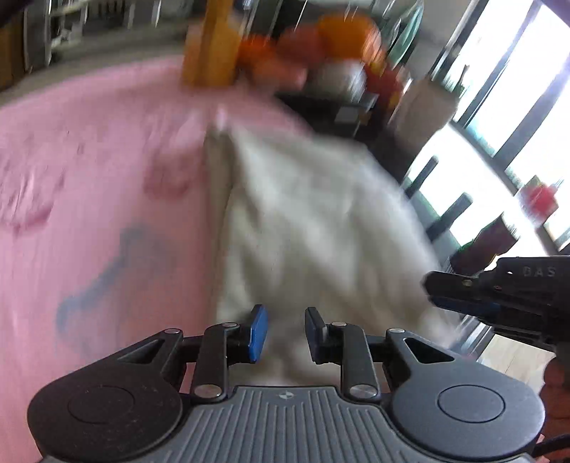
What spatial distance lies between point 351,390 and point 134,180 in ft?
0.791

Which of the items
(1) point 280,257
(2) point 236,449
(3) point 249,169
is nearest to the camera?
(2) point 236,449

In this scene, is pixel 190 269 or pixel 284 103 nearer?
pixel 190 269

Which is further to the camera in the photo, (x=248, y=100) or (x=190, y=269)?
(x=248, y=100)

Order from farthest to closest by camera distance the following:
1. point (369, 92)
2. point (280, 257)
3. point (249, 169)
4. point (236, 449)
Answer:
point (369, 92)
point (249, 169)
point (280, 257)
point (236, 449)

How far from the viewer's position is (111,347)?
134mm

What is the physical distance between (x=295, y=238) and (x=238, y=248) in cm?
4.0

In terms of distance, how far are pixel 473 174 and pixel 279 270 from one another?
207.5cm

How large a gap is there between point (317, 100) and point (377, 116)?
0.483ft

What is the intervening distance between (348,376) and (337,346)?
0.104 feet

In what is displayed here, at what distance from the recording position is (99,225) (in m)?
0.175

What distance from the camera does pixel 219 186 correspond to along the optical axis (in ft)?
0.693

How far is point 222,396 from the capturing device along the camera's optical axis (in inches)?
2.29

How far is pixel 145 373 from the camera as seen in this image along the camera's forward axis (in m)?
0.061

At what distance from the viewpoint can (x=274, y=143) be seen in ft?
0.816

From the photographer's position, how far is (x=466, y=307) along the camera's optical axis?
5.92 inches

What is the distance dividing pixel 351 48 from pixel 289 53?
0.103 meters

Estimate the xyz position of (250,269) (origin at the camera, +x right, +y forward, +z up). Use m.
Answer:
(-0.023, 0.166, -0.012)

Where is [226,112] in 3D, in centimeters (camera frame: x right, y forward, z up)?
(-8.1, 31.3, 18.5)

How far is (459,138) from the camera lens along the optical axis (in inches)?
75.15

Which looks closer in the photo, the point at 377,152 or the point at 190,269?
the point at 190,269

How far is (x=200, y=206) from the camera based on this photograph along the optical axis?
217mm

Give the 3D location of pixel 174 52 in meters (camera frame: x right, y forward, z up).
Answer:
(-0.806, 1.356, 1.408)
